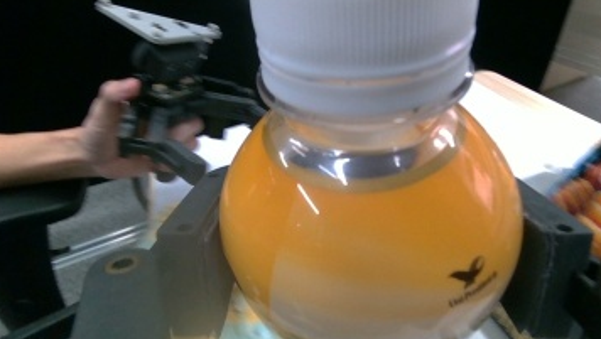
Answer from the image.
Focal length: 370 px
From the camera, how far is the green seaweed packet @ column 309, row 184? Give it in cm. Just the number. Not in view.
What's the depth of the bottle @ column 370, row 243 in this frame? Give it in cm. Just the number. 6
